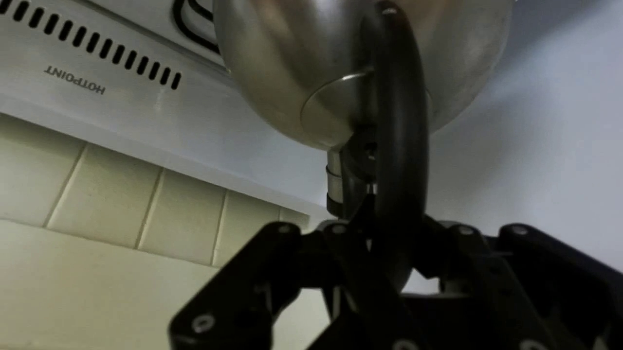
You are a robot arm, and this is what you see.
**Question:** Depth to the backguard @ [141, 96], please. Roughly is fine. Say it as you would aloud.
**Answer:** Three hundred thirty-nine millimetres

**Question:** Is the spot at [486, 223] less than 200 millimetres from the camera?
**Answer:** No

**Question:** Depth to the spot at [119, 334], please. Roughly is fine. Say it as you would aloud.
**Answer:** Three hundred twenty-nine millimetres

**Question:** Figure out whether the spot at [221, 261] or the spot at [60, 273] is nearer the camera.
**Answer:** The spot at [60, 273]

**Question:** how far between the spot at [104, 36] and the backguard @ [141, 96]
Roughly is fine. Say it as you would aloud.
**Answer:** Sixty-two millimetres

